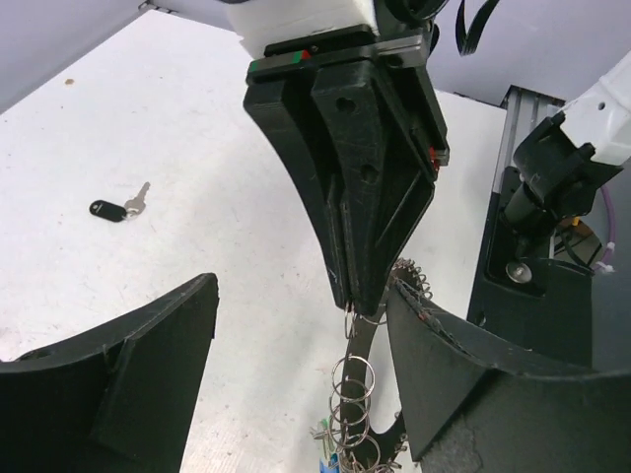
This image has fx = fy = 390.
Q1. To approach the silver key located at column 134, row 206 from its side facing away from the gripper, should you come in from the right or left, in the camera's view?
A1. left

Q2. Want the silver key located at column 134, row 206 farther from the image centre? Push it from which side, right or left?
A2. right

